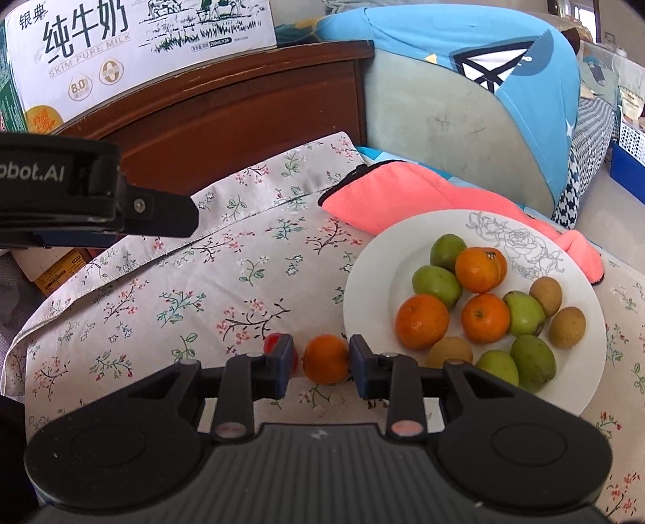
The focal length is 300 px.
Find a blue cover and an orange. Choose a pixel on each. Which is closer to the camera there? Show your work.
Blue cover: at (516, 55), depth: about 20.6 cm
Orange: at (422, 321), depth: about 16.5 cm
Compare the depths: 16.5 < 20.6
Closer: orange
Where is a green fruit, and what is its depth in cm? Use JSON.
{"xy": [435, 281], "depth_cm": 18.4}
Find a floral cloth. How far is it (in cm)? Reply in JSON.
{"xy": [267, 263], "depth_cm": 26.5}
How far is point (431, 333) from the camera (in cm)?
16.3
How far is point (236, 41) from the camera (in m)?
0.30
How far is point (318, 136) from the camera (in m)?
0.41
